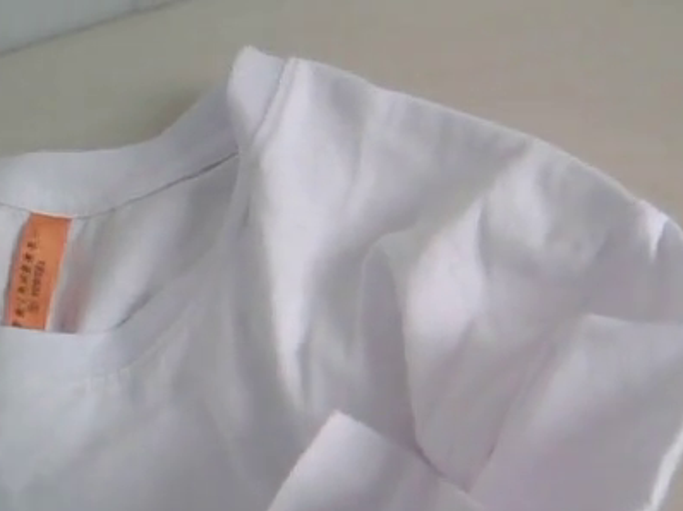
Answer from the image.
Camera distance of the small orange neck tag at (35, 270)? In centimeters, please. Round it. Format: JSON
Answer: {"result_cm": 32}
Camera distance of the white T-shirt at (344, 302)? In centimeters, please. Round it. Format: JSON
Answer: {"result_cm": 25}
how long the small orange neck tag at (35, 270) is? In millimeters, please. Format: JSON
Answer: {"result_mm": 45}
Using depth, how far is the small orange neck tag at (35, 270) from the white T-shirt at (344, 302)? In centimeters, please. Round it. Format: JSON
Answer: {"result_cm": 14}
